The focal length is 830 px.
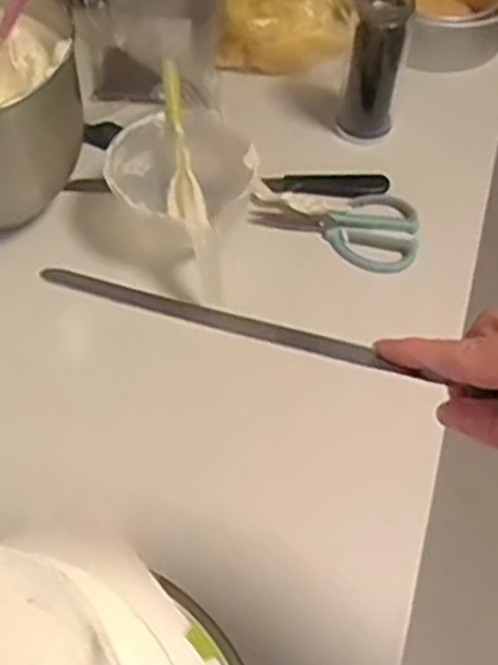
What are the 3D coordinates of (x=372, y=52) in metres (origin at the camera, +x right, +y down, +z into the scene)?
(0.137, -0.313, 0.923)

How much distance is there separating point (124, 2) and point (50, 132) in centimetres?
41.4

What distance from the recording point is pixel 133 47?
1.03 meters

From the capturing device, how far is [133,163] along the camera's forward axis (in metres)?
0.89

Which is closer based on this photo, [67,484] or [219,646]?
[219,646]

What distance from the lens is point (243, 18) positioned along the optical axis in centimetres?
102.7

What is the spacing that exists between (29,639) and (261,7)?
0.89m

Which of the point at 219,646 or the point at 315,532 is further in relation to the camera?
the point at 315,532

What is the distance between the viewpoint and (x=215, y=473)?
710 millimetres

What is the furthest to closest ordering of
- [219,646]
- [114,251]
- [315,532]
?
[114,251], [315,532], [219,646]

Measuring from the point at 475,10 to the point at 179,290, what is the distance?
58.4 centimetres

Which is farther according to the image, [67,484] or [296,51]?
[296,51]

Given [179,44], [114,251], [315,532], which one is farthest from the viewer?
[179,44]

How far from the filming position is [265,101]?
1.01m

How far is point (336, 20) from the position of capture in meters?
1.06

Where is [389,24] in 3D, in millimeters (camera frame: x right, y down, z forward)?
(150, -330, 887)

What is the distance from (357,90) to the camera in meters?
0.97

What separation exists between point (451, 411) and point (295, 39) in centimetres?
79.2

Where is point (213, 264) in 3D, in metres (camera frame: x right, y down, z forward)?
(-0.035, -0.067, 0.803)

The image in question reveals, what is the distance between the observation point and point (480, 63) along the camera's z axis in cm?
111.1

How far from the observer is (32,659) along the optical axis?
35.7cm

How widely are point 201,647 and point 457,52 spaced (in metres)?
0.85

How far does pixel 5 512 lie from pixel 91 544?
20.1 cm
